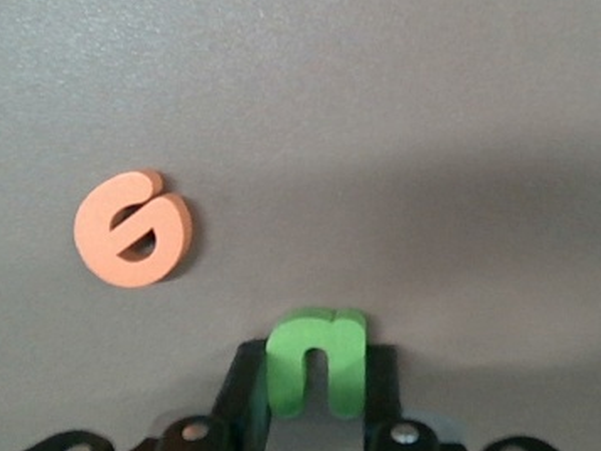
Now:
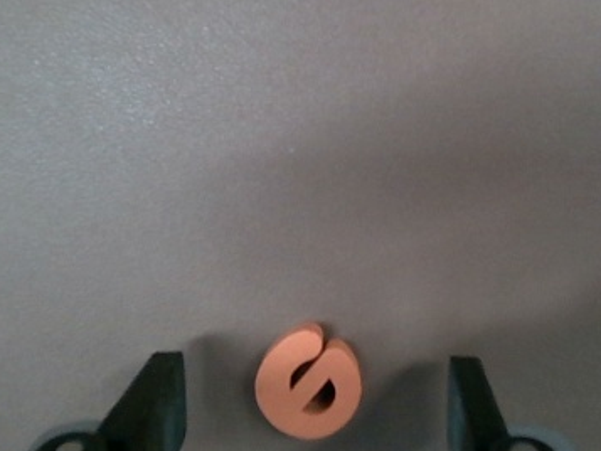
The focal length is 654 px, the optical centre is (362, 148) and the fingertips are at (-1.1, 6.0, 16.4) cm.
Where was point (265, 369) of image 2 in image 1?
[87, 204]
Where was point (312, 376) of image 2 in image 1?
[135, 222]
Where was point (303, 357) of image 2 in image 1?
[130, 200]
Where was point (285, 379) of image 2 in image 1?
[106, 218]
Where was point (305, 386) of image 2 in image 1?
[126, 230]
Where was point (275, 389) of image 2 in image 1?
[94, 226]
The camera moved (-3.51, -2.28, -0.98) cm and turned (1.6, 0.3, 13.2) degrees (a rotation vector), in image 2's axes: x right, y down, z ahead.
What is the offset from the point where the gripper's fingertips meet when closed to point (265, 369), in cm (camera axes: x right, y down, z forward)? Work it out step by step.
In image 1: (87, 204)
Lens distortion: small
Without the rotation = (87, 204) rotated by (-1.6, -0.3, -13.2) degrees = (104, 285)
Parallax in x = 104 - 265 = -161 px
Pixels from centre = 104 - 362 = -258 px
Depth = (focal length * move right - pixels from centre * move ahead) / parallax = (654 * (-3.51) - (-258) * (-0.98)) / (-161) = (-2295.54 - 252.84) / (-161) = -2548.38 / (-161) = 15.8 cm
Right of the camera = (x - centre x) * depth / focal length = (265 - 362) * 15.8 / 654 = -2.3 cm
Down from the camera = (y - centre y) * depth / focal length = (369 - 148) * 15.8 / 654 = 5.3 cm
From the fingertips = (right, down, depth) - fingertips = (-2.3, 5.3, 15.8) - (-1.1, 6.0, 16.4) = (-1.2, -0.7, -0.6) cm
Would closing now pinch that exact spot? yes
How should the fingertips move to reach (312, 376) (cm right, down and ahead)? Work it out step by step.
In image 1: (135, 222)
Lens distortion: small
Without the rotation = (135, 222) rotated by (-1.6, -0.3, -13.2) degrees = (155, 291)
Parallax in x = 155 - 312 = -157 px
Pixels from centre = 155 - 362 = -207 px
Depth = (focal length * move right - pixels from centre * move ahead) / parallax = (654 * (-3.51) - (-207) * (-0.98)) / (-157) = (-2295.54 - 202.86) / (-157) = -2498.4 / (-157) = 15.9 cm
Right of the camera = (x - centre x) * depth / focal length = (312 - 362) * 15.9 / 654 = -1.2 cm
Down from the camera = (y - centre y) * depth / focal length = (376 - 148) * 15.9 / 654 = 5.5 cm
From the fingertips = (right, down, depth) - fingertips = (-1.2, 5.5, 15.9) - (-1.1, 6.0, 16.4) = (-0.1, -0.5, -0.5) cm
Would closing now pinch that exact spot? yes
